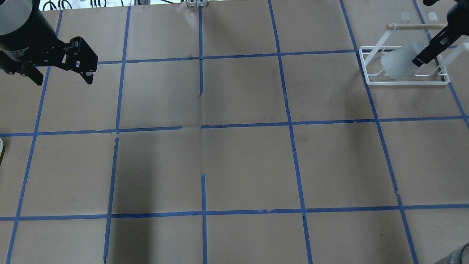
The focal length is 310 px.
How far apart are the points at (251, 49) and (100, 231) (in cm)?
68.8
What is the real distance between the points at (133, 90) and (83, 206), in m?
0.362
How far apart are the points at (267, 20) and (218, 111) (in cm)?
37.2
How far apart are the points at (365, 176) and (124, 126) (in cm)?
66.0
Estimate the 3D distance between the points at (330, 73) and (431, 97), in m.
0.278
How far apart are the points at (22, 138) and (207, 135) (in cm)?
53.3
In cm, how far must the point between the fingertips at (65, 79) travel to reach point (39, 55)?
12.4
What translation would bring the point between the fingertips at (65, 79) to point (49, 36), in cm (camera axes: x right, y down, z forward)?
2.9, -3.8, -12.3
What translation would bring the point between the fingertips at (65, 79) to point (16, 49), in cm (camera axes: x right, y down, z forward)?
-0.5, -1.4, -14.4
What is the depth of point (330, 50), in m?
0.963
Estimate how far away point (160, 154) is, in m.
0.860
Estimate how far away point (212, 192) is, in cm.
80.4
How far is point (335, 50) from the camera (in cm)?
96.1
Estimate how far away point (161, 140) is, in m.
0.871
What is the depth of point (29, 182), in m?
0.842
